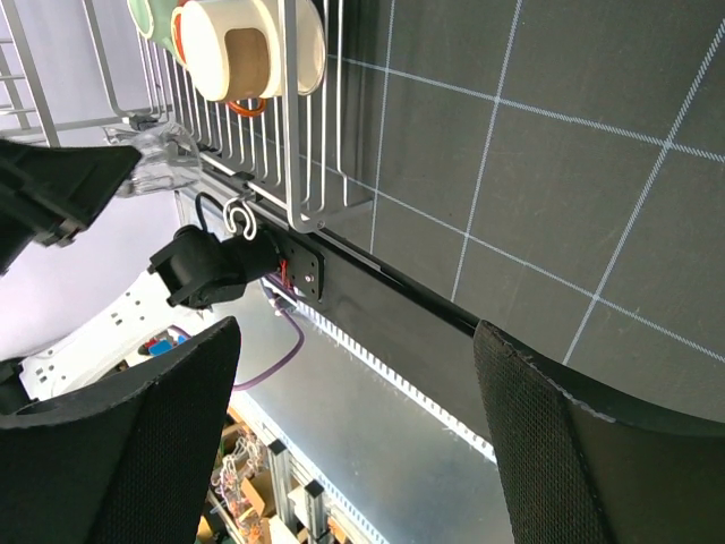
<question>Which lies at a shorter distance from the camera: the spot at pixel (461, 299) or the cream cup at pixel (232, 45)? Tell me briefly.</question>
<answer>I'd say the cream cup at pixel (232, 45).</answer>
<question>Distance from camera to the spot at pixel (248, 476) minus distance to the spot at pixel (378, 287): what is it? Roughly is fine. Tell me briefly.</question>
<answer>Something like 2.67 m.</answer>
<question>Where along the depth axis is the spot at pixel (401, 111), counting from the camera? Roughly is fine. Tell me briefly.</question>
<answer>0.37 m or so.</answer>
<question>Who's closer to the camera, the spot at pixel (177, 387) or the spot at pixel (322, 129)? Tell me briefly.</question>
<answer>The spot at pixel (177, 387) is closest.</answer>
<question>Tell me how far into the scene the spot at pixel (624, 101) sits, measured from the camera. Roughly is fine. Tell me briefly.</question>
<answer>Approximately 0.25 m.</answer>
